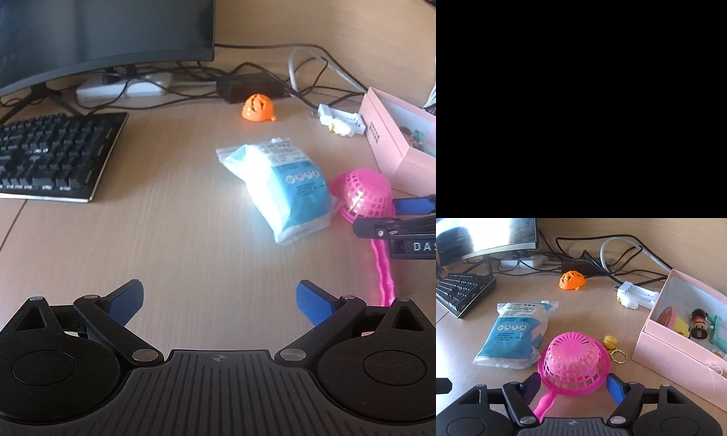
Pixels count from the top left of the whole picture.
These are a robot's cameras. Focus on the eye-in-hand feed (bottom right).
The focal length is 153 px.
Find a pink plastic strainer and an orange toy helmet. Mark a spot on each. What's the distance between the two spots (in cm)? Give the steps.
Pink plastic strainer: pixel (574, 363), depth ≈ 12.5 cm
Orange toy helmet: pixel (572, 280), depth ≈ 29.5 cm
Gap across the image ≈ 13.9 cm
Depth gap = 29.5 - 12.5 = 17.0 cm
Distance = sqrt(gap across the image^2 + depth gap^2) = sqrt(13.9^2 + 17.0^2) = 22.0 cm
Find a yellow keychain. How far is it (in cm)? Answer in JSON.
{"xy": [612, 344], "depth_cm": 19.0}
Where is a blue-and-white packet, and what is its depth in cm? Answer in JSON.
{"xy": [516, 334], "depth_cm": 17.1}
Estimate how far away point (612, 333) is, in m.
0.216
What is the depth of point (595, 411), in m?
0.144
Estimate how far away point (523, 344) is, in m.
0.173
